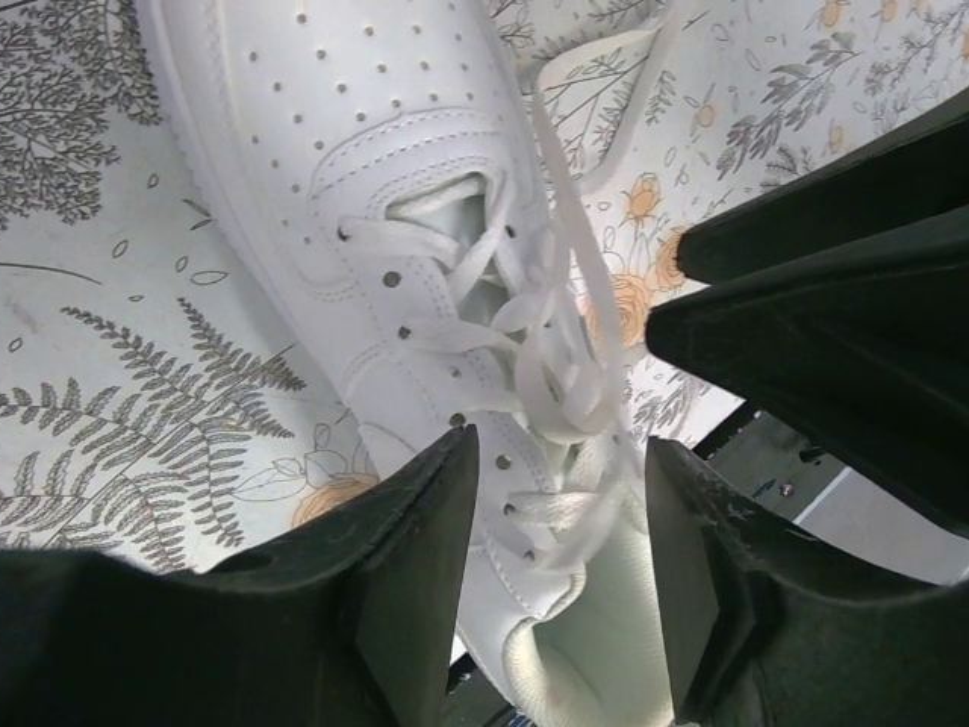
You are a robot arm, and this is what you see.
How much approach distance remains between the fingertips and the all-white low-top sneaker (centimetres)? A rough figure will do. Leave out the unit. 6
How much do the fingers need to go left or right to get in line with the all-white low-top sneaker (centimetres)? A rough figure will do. left 5
